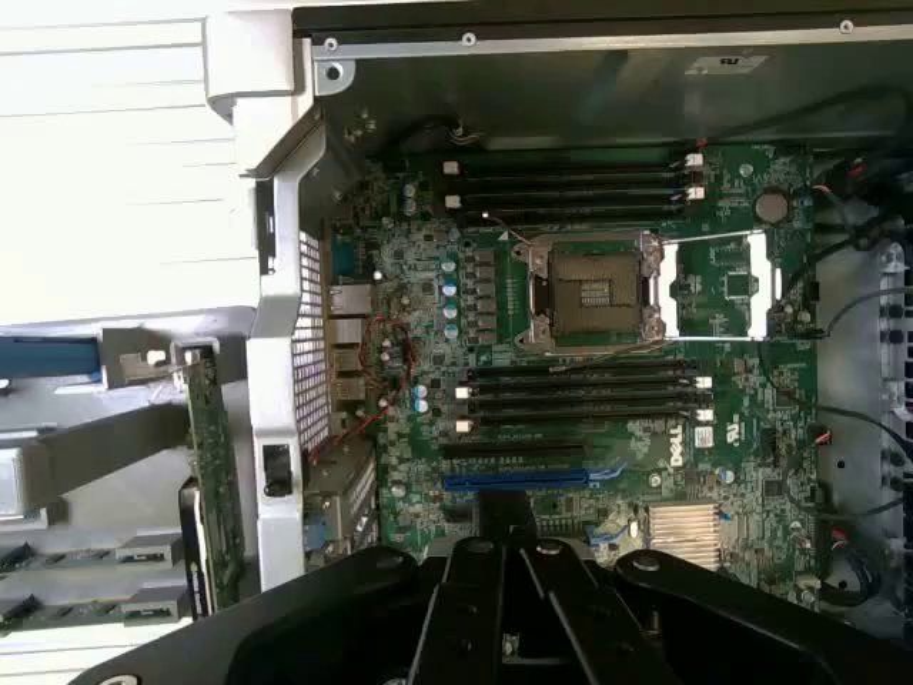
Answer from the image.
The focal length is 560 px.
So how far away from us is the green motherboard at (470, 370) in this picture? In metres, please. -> 0.360
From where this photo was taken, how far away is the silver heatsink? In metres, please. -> 0.360
